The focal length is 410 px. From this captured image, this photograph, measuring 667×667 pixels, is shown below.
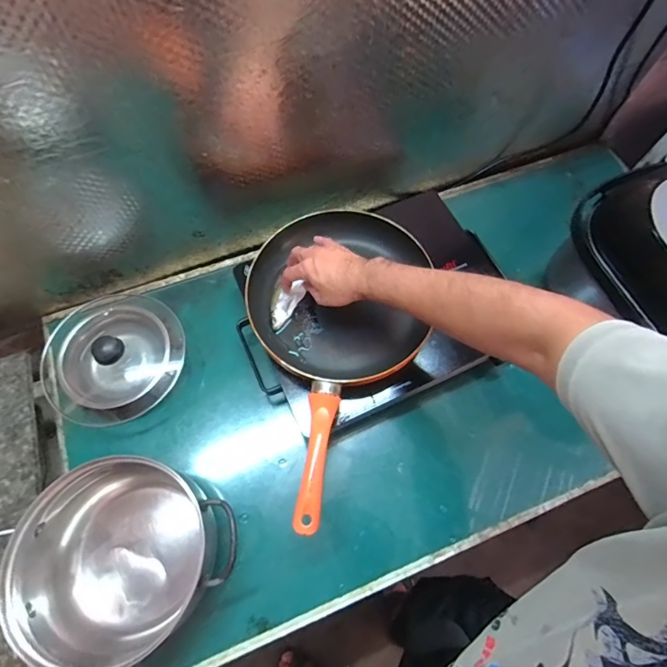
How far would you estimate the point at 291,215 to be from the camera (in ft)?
2.461

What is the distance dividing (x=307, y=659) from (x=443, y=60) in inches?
59.60

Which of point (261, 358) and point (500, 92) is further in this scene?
point (500, 92)

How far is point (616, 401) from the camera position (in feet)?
0.960

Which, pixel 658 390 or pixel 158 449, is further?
pixel 158 449

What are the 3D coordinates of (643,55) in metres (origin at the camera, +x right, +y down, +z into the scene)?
(0.580, -0.520, 0.773)

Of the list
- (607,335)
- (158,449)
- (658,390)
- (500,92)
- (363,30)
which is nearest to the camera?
(658,390)

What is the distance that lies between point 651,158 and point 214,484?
1.169 metres

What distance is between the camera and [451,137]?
788 millimetres

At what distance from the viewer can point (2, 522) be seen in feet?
2.035

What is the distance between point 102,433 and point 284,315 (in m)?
0.342

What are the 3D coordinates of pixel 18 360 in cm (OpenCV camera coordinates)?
(-54.3, 4.7, 71.3)

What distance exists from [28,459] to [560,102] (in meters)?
1.149

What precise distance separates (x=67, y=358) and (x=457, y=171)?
31.85 inches

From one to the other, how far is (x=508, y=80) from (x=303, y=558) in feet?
2.794

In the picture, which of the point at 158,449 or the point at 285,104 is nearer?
the point at 285,104

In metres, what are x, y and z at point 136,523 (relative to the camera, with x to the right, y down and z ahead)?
(-0.283, 0.273, 0.594)

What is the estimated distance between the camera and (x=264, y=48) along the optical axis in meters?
0.483

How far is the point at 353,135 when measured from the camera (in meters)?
0.652

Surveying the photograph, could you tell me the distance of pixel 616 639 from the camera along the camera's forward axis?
24.1 centimetres

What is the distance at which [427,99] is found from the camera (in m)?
0.659

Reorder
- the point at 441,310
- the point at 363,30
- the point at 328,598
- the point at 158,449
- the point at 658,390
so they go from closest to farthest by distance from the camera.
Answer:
the point at 658,390
the point at 441,310
the point at 363,30
the point at 328,598
the point at 158,449

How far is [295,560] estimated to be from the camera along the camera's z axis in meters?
0.584
